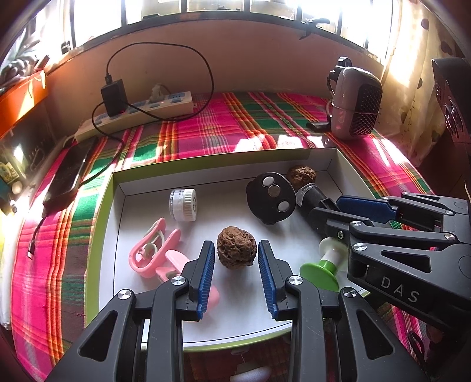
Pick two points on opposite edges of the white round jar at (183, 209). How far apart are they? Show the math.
Physical size ≈ 2.6 cm
Opposite edges: (183, 188), (183, 221)
Size in the image = 221 - 188 = 33 px
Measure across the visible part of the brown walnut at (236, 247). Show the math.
Physical size ≈ 2.8 cm
Opposite edges: (234, 226), (239, 267)
Size in the image = √((239 - 234)² + (267 - 226)²) = 41 px
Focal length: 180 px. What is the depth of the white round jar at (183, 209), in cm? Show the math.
Depth = focal length · physical size / size in the image = 180 · 2.6 / 33 = 14.2 cm
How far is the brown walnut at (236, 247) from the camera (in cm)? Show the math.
Depth = focal length · physical size / size in the image = 180 · 2.8 / 41 = 12.3 cm
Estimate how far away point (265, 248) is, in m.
0.107
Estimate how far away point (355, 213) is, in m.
0.132
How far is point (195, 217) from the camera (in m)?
0.147
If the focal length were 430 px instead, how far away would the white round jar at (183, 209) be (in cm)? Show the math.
Depth = focal length · physical size / size in the image = 430 · 2.6 / 33 = 33.9 cm
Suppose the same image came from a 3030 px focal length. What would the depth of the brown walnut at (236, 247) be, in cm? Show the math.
Depth = focal length · physical size / size in the image = 3030 · 2.8 / 41 = 206.9 cm
